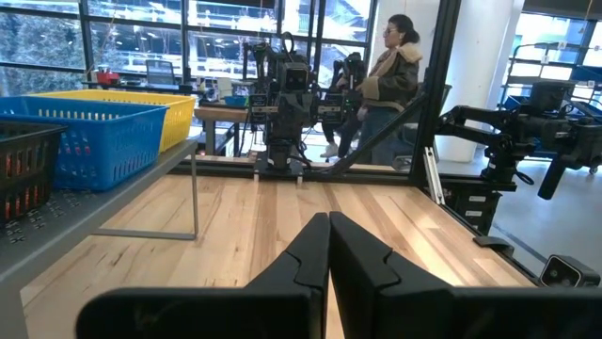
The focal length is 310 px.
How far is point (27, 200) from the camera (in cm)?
18.9
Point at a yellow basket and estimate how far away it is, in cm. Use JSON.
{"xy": [181, 104], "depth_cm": 36.5}
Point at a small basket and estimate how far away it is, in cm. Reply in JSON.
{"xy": [28, 139], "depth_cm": 17.4}
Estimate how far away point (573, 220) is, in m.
2.852
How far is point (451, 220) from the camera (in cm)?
61.2
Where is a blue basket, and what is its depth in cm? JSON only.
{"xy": [111, 137], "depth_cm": 22.4}
